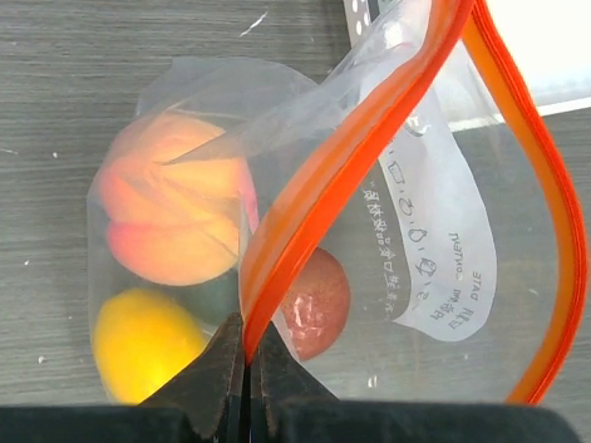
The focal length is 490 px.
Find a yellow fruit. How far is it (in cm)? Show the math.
Pixel: (147, 336)
Edges: (101, 372), (180, 306)
Apparent size = √((180 - 101)² + (372 - 306)²) = 103 px
Physical size ≈ 5.9 cm
Depth = focal length × physical size / apparent size = 490 × 5.9 / 103 = 28.1 cm
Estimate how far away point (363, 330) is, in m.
0.367
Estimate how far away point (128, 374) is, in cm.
27.7
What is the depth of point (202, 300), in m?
0.304
